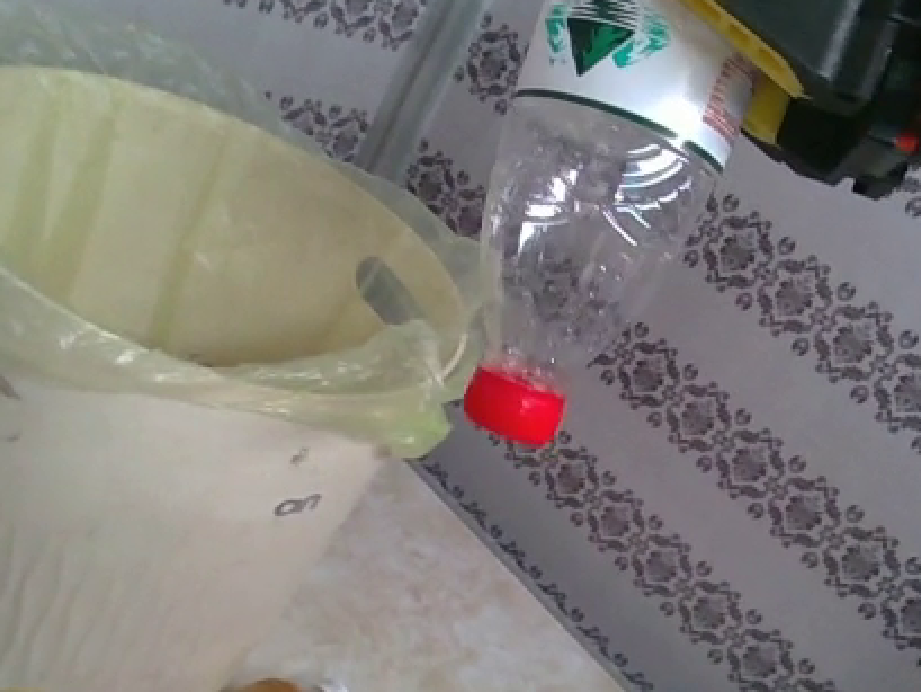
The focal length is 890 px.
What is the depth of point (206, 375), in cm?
31.8
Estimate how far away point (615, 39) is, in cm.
25.3
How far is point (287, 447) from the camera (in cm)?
35.5
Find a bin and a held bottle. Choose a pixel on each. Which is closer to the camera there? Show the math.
Bin: at (68, 526), depth ≈ 35.8 cm
Held bottle: at (600, 210), depth ≈ 26.7 cm
Comparison: 26.7 < 35.8
Closer to the camera: held bottle
